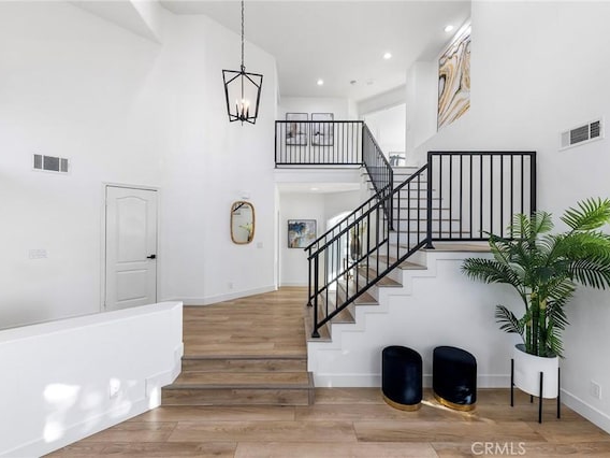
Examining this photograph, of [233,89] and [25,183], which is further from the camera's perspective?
[233,89]

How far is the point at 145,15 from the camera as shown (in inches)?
168

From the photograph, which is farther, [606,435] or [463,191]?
[463,191]

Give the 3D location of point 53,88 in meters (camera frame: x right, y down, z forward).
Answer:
(-3.51, -1.95, 3.76)

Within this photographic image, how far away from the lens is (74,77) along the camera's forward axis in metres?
3.95

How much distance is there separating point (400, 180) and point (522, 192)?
245 cm

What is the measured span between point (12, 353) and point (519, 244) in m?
4.04

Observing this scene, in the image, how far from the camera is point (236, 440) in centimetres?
217

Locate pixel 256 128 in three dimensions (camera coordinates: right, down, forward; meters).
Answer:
(-1.04, -2.12, 5.80)

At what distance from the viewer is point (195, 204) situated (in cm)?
496

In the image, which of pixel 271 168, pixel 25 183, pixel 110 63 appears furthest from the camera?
pixel 271 168

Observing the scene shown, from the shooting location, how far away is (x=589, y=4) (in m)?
2.57

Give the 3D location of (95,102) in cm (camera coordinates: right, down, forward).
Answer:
(-321, -193, 414)

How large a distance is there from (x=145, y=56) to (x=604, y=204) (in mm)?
6207

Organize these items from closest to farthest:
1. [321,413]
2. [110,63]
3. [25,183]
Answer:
1. [321,413]
2. [25,183]
3. [110,63]

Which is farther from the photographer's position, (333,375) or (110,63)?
(110,63)

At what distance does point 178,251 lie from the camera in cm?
491

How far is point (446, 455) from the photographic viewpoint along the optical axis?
2.07 metres

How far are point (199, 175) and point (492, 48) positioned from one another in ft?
16.0

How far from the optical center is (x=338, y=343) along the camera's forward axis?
114 inches

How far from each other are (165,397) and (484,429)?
2835 millimetres

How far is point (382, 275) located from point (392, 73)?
20.5 ft

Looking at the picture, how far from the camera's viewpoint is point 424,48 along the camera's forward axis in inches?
238
